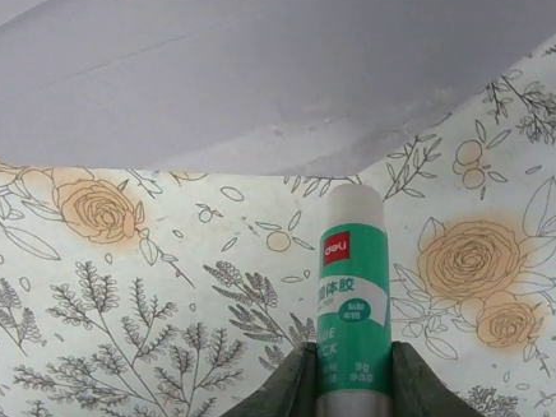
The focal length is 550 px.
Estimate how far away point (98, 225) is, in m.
0.201
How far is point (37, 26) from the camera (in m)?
0.158
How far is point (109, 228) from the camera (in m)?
0.202
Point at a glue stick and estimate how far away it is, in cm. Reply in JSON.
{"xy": [353, 413], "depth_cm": 12.4}
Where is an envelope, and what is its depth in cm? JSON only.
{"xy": [214, 72], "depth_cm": 17.0}
